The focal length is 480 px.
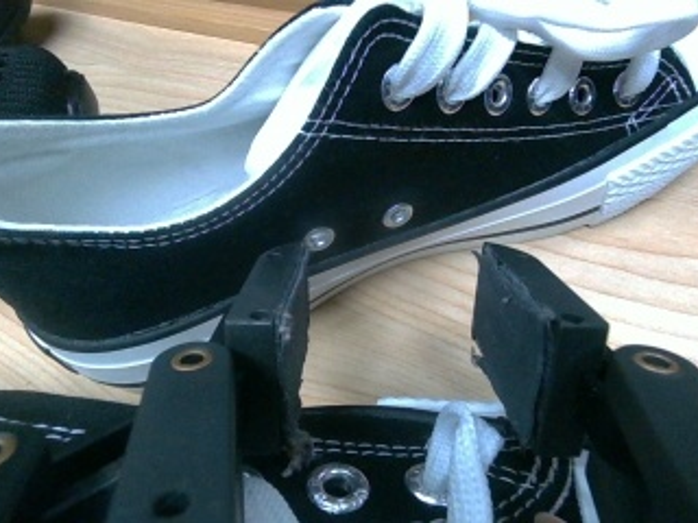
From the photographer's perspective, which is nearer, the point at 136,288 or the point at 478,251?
the point at 136,288

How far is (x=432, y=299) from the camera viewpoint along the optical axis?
156 mm

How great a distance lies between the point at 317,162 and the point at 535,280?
0.169ft

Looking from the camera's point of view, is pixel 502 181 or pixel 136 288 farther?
pixel 502 181

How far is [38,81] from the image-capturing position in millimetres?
170

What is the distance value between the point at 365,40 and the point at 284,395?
7.0cm

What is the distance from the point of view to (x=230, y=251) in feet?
0.37

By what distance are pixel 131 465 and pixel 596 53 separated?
0.452ft

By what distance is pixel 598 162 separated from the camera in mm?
143

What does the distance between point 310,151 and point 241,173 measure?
0.184 feet

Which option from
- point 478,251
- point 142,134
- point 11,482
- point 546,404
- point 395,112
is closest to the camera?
point 11,482

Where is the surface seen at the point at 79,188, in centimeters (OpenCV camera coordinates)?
(-7.6, -2.1, 13.3)

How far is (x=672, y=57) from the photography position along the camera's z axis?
0.14 metres

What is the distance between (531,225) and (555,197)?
1.3 cm

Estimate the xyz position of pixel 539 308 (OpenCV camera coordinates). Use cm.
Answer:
(3.1, 0.7, 7.6)

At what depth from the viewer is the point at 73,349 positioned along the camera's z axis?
12.3 cm

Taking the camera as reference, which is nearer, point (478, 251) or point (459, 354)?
point (459, 354)

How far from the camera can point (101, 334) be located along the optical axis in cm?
11.9

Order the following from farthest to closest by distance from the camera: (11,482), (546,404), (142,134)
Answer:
1. (142,134)
2. (546,404)
3. (11,482)

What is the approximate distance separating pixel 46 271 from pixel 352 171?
0.07 meters

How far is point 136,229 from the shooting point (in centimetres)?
10.3

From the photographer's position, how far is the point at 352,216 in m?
0.12

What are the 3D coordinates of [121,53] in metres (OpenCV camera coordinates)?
(-0.135, -0.124, 0.279)
